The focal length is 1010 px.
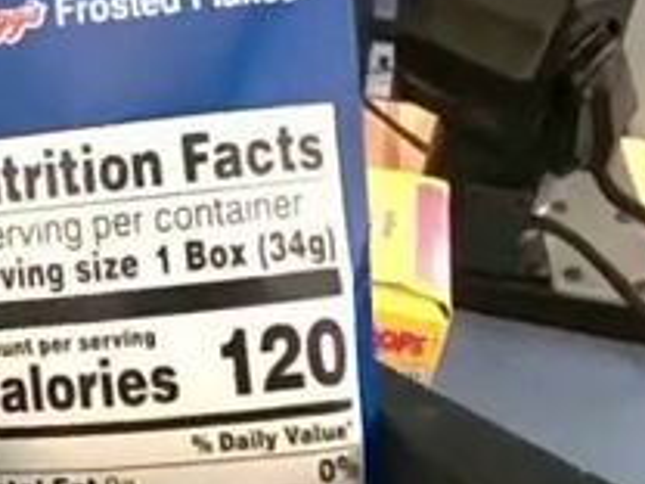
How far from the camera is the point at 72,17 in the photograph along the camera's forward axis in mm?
78

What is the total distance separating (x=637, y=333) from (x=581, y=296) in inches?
1.19

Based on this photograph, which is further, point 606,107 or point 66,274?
point 606,107

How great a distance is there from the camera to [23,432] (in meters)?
0.083

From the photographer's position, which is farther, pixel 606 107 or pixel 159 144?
pixel 606 107

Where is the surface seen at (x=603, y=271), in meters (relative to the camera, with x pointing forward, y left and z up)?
(0.494, -0.120, -0.013)

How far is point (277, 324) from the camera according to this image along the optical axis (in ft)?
0.279

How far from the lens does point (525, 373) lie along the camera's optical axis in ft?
1.570

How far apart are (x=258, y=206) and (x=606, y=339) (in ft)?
1.461

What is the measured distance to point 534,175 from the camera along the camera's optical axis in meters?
0.458

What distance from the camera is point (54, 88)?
7.9cm

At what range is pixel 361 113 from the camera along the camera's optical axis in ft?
0.275

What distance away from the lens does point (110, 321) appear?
0.083 metres

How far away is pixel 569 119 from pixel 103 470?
0.369 meters

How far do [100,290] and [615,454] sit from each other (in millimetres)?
398

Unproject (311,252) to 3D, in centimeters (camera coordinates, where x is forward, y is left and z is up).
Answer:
(8.5, 0.1, -0.1)

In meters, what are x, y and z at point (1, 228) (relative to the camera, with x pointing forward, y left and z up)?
(0.080, 0.027, 0.001)

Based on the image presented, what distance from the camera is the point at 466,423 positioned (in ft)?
0.292

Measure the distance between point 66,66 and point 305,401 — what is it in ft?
0.112

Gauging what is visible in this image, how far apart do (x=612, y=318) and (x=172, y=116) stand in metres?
0.451
